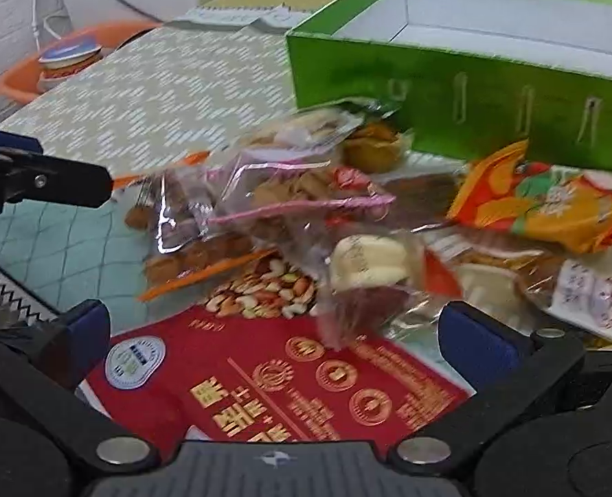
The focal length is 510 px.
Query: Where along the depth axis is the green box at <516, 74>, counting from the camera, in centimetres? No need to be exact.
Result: approximately 23 cm
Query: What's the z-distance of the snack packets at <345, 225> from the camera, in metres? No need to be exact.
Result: approximately 0.22 m
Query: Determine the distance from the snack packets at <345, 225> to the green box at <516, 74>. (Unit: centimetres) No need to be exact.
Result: approximately 12 cm
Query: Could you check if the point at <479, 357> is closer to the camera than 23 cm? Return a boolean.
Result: true
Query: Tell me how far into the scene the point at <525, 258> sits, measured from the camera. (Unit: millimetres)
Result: approximately 212 mm
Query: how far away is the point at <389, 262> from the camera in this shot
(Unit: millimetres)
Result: approximately 202 mm
